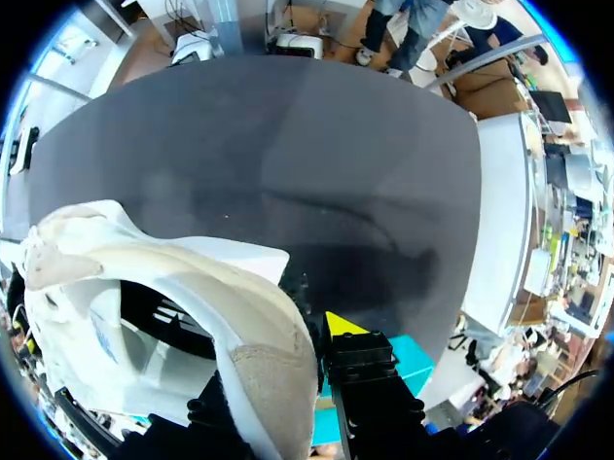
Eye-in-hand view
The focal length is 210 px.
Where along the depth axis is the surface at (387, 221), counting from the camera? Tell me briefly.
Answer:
Estimated at 15.8 in.
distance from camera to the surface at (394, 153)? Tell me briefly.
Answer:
It's roughly 15.0 in from the lens.
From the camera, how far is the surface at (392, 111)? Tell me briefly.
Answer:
Depth: 14.4 in.
